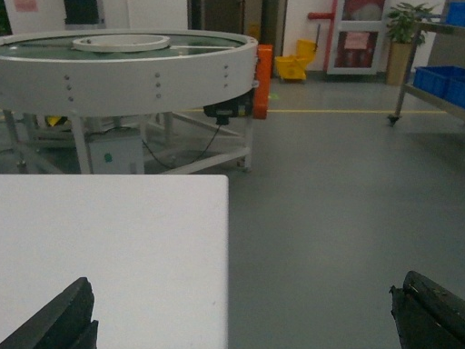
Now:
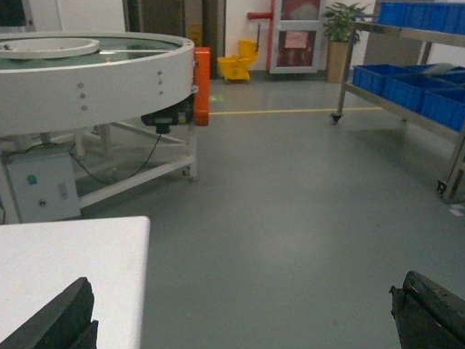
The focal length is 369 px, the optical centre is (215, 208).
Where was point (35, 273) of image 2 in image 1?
[144, 207]
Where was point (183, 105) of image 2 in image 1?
[243, 99]
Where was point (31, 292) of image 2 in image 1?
[143, 218]
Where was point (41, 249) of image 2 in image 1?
[146, 192]
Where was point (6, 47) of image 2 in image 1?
[89, 42]
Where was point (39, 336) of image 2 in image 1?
on the gripper
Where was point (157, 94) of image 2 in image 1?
[222, 86]
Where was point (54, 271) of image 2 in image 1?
[159, 207]
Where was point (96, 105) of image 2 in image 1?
[169, 94]
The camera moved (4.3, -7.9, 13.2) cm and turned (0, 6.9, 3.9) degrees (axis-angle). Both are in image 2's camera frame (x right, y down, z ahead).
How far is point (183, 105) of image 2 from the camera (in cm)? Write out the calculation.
Match in image 1: (243, 99)
Lens distortion: small
Corrected for the turn = (243, 99) rotated by (0, -6.9, -3.9) degrees = (191, 99)
Parallax in x = 191 - 183 = 8 px, too small to triangulate
Estimated depth ≈ 205.1 cm
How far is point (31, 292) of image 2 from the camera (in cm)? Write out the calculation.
Match in image 1: (143, 218)
Lens distortion: small
Corrected for the turn = (143, 218) rotated by (0, -6.9, -3.9) degrees = (96, 225)
Parallax in y = 225 - 292 = -67 px
Pixels from centre = 225 - 208 = 17 px
Depth = (focal length * move down - pixels from centre * move ahead) / parallax = (369 * (-7.9) - 17 * 13.2) / (-67) = (-2915.1 - 224.4) / (-67) = -3139.5 / (-67) = 46.9 cm
